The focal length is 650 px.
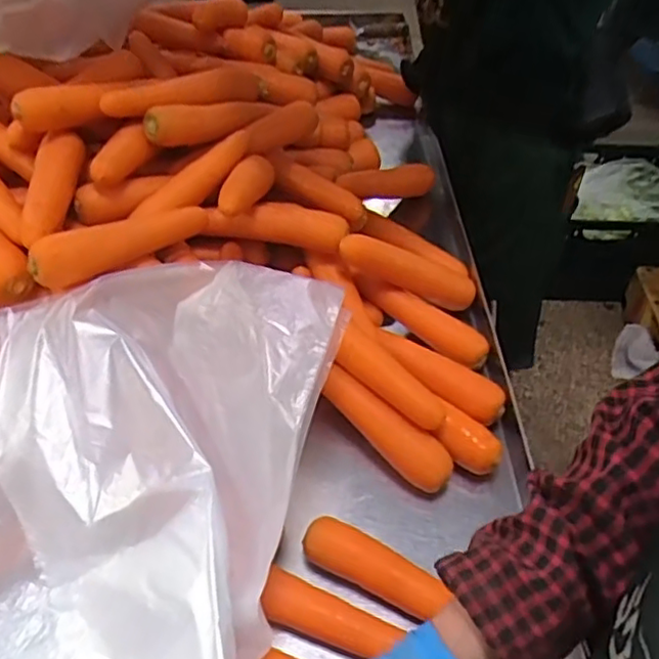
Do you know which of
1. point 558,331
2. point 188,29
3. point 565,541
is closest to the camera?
point 565,541

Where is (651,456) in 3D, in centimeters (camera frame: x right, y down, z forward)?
(18.7, 7.4, 37.9)

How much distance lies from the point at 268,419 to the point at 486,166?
57.1cm

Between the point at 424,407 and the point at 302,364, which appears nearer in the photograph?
the point at 302,364

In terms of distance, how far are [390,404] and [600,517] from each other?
9.90 inches

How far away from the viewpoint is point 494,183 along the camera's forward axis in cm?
95.3

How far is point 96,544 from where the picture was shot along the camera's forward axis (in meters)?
0.512

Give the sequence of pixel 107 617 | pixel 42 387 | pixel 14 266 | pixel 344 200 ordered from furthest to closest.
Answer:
pixel 344 200 → pixel 14 266 → pixel 42 387 → pixel 107 617

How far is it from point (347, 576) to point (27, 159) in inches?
21.24

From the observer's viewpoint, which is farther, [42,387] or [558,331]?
[558,331]

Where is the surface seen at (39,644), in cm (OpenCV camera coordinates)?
(-22.4, 24.3, 50.3)

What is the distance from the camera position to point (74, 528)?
0.513 metres

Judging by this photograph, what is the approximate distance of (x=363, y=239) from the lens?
66.5cm

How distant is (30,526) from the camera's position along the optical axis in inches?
20.41

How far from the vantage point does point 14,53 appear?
77.0cm

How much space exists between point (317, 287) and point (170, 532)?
0.225 meters

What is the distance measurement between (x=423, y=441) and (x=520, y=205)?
1.842ft

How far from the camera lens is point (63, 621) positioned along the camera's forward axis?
1.646ft

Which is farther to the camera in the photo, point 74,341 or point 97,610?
point 74,341

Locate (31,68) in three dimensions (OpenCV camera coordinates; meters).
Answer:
(-0.339, -0.297, 0.742)

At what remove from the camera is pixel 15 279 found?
1.951ft

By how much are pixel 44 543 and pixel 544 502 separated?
38.3 centimetres

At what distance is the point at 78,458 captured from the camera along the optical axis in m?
0.525
